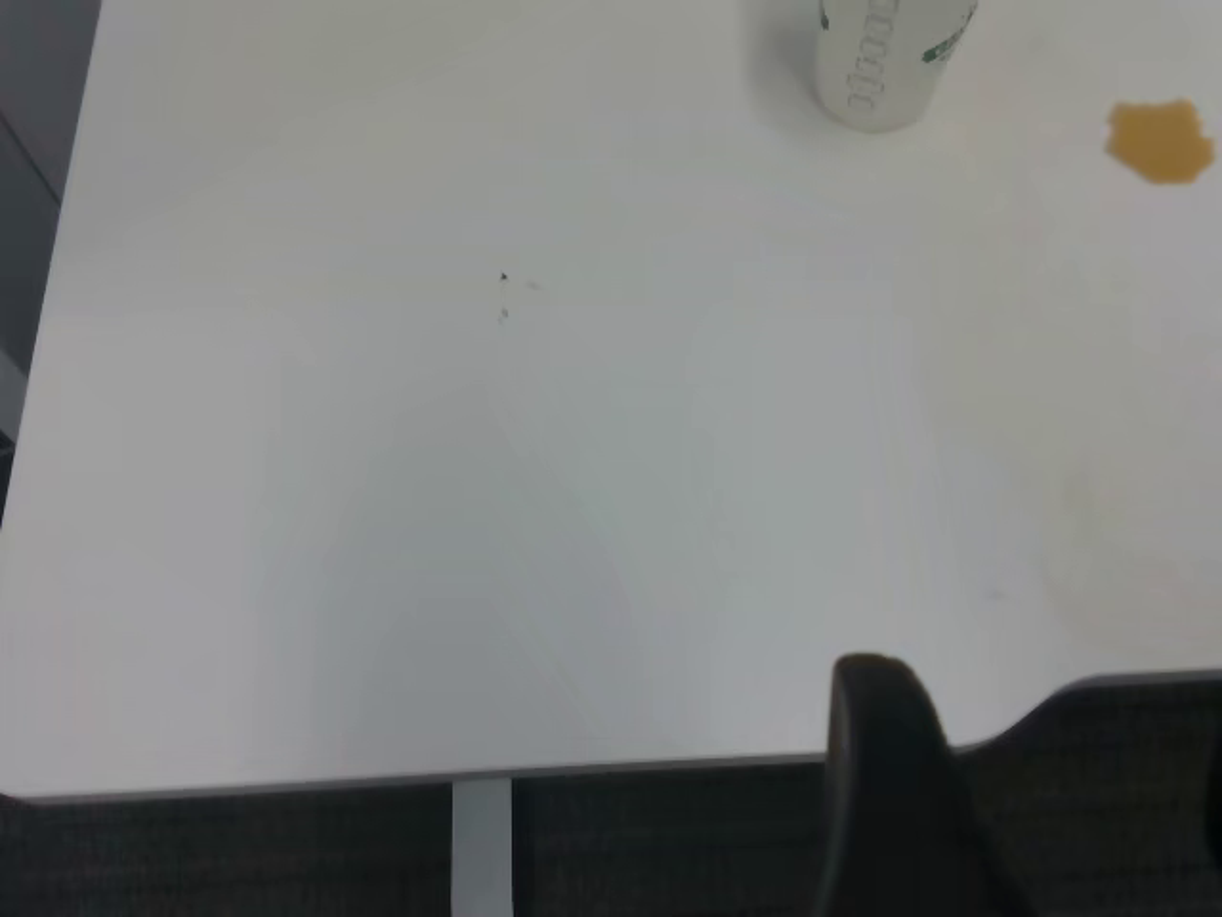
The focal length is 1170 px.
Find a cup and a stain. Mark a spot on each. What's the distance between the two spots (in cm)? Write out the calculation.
Cup: pixel (883, 63), depth ≈ 54.7 cm
Stain: pixel (1159, 140), depth ≈ 59.1 cm
Offset across the image ≈ 15.0 cm
Depth offset = 59.1 - 54.7 = 4.4 cm
Total distance = √(offset across the image² + depth offset²) = √(15.0² + 4.4²) = 15.6 cm
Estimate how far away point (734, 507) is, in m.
0.507
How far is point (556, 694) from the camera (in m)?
0.472
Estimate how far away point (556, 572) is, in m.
0.495
